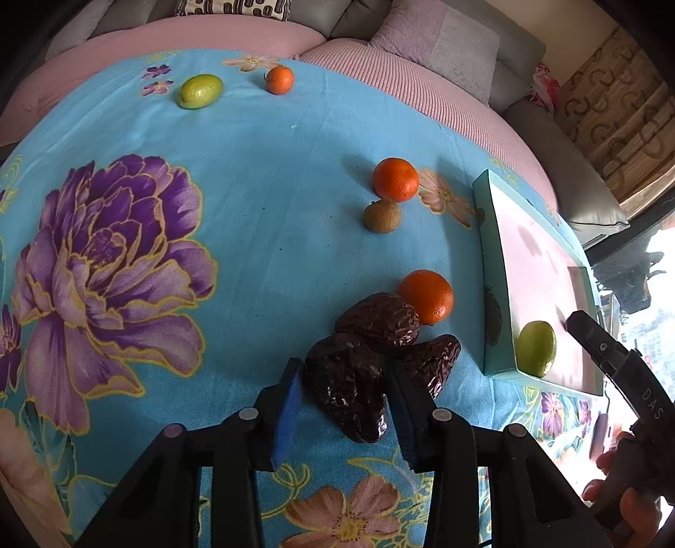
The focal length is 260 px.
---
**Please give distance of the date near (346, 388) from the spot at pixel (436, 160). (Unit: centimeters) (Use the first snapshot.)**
approximately 27.8 centimeters

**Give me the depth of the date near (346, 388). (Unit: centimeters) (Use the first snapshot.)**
approximately 10.7 centimeters

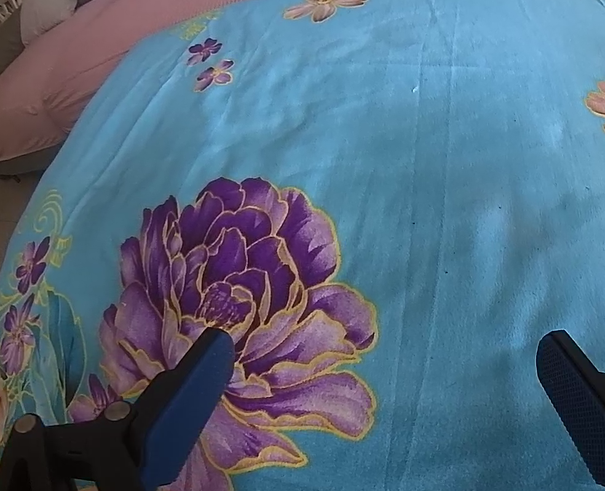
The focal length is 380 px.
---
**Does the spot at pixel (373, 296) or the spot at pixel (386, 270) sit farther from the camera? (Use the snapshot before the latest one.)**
the spot at pixel (386, 270)

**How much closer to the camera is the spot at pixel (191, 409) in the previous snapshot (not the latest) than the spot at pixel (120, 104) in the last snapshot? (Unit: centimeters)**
25.2 centimeters

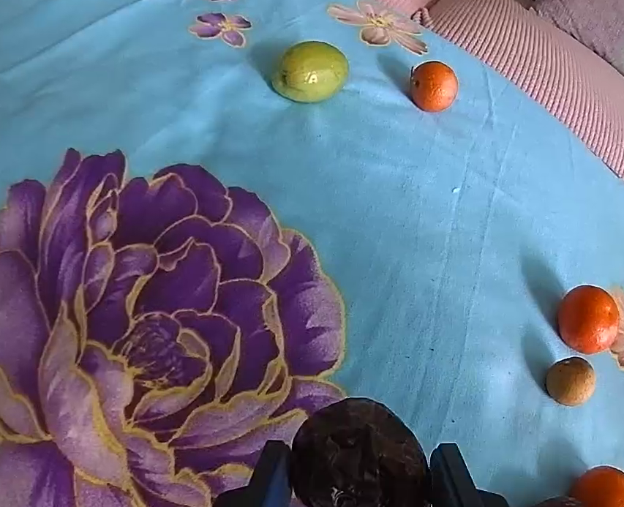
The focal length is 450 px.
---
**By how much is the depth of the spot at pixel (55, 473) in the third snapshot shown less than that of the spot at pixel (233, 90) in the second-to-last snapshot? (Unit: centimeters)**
18.5 centimeters

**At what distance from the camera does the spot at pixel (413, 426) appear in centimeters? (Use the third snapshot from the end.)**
approximately 7.3 centimeters

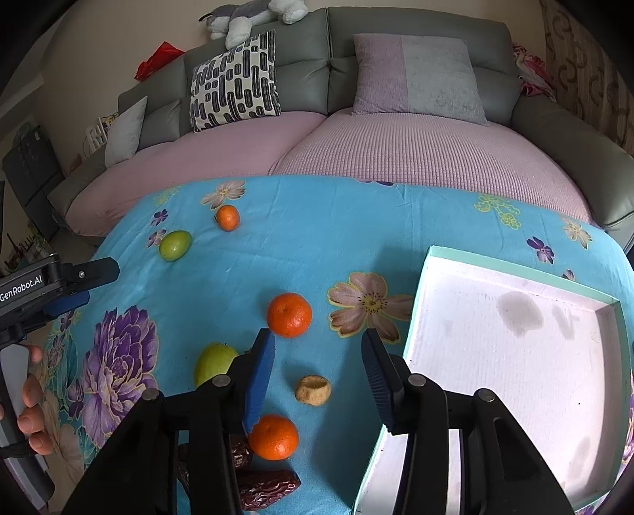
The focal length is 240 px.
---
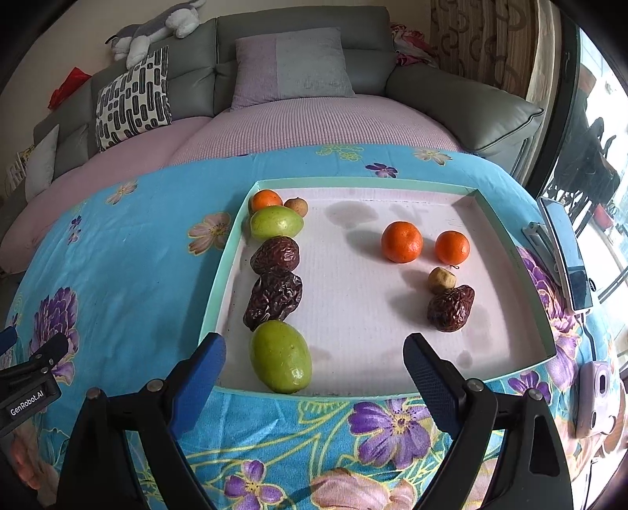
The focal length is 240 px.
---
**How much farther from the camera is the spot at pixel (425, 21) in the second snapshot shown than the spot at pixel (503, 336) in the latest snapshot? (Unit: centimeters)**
11.0 centimeters

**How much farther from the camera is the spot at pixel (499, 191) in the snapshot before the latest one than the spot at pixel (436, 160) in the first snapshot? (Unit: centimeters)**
5.7 centimeters

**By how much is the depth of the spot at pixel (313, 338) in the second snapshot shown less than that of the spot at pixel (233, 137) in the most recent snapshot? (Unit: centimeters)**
28.3 centimeters

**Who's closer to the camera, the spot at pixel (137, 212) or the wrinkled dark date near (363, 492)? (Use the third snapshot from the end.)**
the wrinkled dark date near (363, 492)

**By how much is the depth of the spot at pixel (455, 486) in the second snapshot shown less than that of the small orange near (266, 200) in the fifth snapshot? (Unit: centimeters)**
12.3 centimeters

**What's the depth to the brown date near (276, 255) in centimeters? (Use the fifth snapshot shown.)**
approximately 20.0 centimeters

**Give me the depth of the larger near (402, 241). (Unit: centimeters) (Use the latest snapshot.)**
approximately 20.0 centimeters

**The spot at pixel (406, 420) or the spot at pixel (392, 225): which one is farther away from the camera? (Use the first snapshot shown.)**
the spot at pixel (392, 225)

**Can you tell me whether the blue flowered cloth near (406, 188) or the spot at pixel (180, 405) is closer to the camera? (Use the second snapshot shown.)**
the spot at pixel (180, 405)

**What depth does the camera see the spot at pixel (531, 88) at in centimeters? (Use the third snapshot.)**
approximately 43.5 centimeters

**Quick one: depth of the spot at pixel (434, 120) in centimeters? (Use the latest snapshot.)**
approximately 52.7 centimeters

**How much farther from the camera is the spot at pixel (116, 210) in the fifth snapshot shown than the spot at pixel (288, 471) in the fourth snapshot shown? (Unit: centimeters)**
19.4 centimeters

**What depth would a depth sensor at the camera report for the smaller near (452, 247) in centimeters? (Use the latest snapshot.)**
approximately 19.8 centimeters

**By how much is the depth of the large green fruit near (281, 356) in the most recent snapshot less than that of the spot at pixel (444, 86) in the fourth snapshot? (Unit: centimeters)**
32.2 centimeters

